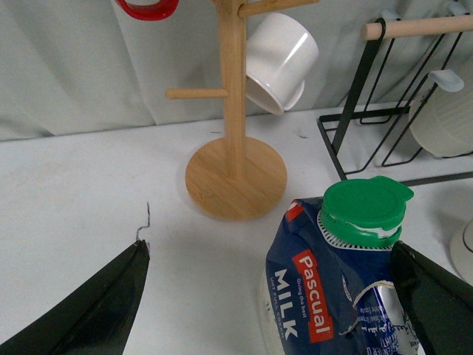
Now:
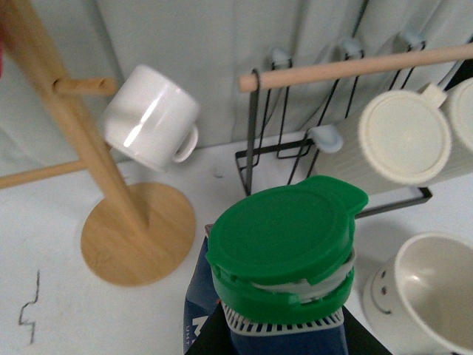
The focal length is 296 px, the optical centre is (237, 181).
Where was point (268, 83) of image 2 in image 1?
[391, 31]
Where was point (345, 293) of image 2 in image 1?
on the gripper
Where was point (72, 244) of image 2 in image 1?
[174, 183]
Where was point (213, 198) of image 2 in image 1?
[300, 155]
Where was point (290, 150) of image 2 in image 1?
[370, 118]
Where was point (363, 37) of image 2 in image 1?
[469, 1]
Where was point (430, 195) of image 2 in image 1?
out of view
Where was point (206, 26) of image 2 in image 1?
out of view
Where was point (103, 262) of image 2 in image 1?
[206, 198]
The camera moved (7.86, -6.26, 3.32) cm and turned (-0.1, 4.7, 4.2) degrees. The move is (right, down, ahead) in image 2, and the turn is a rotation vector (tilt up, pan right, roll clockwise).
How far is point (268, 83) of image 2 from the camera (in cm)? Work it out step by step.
In image 1: (391, 31)
Lens distortion: small
Without the rotation = (391, 31) rotated by (0.1, -4.7, -4.2) degrees = (351, 26)
Shift in x = 351 − 268 = 83 px
Pixels from centre = 351 − 237 = 114 px
Depth = (focal length × move right − pixels from centre × move ahead) ÷ shift = (296 × 7.86 − 114 × 3.32) ÷ 83 = (2326.56 − 378.48) ÷ 83 = 1948.08 ÷ 83 = 23.5 cm
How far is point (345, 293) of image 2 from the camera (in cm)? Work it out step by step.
In image 1: it moves with the camera, so can't triangulate
Estimated depth ≈ 6.0 cm
